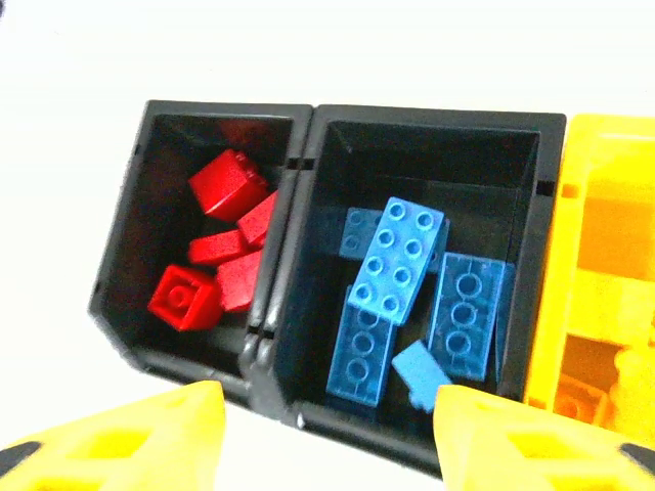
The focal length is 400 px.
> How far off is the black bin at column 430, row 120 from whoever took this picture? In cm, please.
That's 19.3 centimeters.
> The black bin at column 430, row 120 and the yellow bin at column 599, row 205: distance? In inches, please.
Straight line: 4.6 inches.
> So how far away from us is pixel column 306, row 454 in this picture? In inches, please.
About 10.3 inches from the camera.
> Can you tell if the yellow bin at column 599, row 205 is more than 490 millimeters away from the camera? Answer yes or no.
no
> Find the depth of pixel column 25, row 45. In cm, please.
Around 45.7 centimeters.
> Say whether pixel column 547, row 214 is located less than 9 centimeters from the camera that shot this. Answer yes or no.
no
